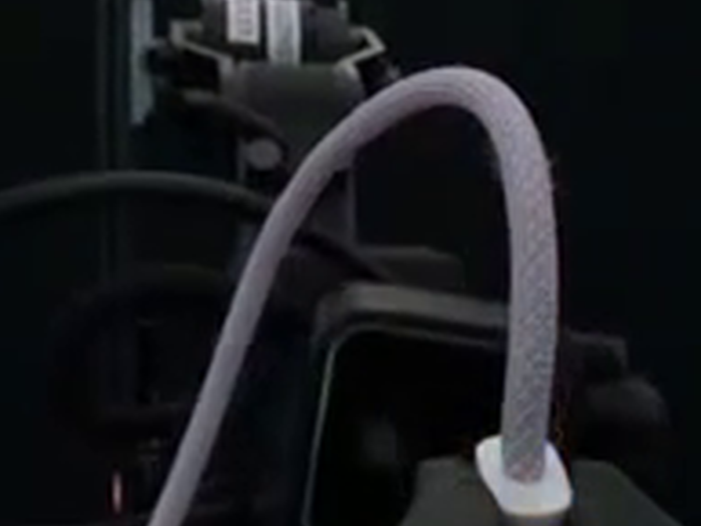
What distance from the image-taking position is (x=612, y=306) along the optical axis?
128.6 centimetres

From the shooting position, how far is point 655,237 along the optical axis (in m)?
1.30

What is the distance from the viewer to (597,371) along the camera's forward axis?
21.5 cm

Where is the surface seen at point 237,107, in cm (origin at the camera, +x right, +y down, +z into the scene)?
(-3.7, -5.2, 40.0)

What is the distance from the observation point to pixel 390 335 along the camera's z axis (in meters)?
0.21

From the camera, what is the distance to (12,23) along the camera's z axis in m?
1.23

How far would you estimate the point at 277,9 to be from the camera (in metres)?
0.47

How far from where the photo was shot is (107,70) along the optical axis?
1228mm

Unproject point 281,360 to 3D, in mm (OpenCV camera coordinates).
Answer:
(-15, 22, 263)

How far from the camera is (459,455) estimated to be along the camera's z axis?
0.21 meters

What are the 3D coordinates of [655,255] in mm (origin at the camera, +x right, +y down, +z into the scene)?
(340, -8, 1295)

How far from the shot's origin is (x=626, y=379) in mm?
221
